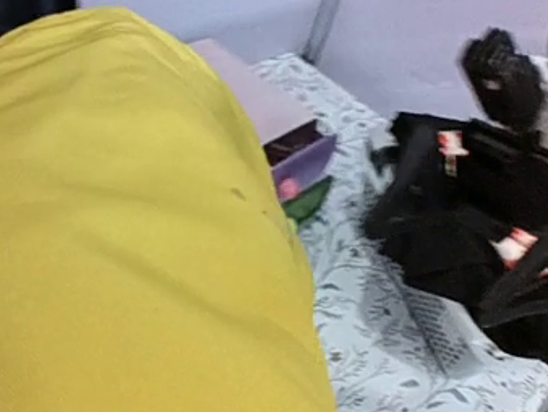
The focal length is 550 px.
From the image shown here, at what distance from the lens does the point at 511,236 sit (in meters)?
0.319

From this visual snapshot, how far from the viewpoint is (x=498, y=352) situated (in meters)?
0.532

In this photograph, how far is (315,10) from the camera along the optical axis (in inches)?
39.41

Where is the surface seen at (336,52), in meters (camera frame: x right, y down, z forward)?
(0.126, -0.297, 1.050)

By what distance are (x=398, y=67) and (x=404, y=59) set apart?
21mm

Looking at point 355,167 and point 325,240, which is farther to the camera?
point 355,167

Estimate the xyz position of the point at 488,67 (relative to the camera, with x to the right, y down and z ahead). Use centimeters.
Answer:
(10.5, -6.5, 24.8)

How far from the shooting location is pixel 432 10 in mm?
884

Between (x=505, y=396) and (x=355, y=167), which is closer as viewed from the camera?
(x=505, y=396)

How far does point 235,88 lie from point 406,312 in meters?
0.345

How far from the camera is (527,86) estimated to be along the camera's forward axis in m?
0.252

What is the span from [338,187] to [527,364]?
14.48 inches

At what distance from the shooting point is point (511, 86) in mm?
250

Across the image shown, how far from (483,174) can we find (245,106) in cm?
33.9

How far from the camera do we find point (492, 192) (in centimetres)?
33.1

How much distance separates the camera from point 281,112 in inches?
24.56

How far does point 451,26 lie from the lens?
875 millimetres

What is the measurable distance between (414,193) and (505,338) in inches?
10.30

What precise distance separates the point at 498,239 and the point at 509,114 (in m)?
0.086

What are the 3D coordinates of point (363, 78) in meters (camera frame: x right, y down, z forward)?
(0.176, -0.242, 1.035)
